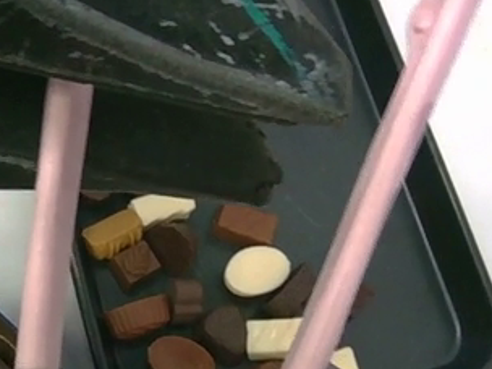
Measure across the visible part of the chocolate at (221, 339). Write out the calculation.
Real span ≈ 3.2 cm
Edge pixels: (221, 306), (221, 364)
Span in pixels = 364 - 306 = 58 px
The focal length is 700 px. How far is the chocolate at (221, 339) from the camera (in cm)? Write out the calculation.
Distance from the camera = focal length · real span / span in pixels = 700 · 3.2 / 58 = 38.6 cm
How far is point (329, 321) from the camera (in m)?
0.12
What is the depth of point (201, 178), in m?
0.14
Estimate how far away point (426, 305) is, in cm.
42.6
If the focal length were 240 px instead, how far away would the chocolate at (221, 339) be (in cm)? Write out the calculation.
Distance from the camera = focal length · real span / span in pixels = 240 · 3.2 / 58 = 13.2 cm
